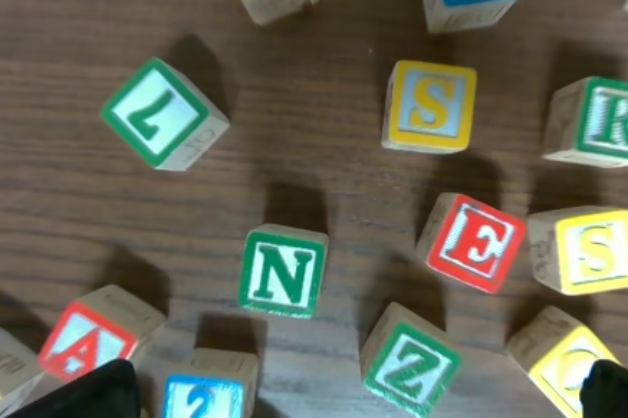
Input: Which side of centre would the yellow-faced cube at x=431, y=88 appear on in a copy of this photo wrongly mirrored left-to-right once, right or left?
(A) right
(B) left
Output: (B) left
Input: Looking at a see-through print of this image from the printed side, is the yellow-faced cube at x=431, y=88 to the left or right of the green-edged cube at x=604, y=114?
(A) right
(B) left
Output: (B) left
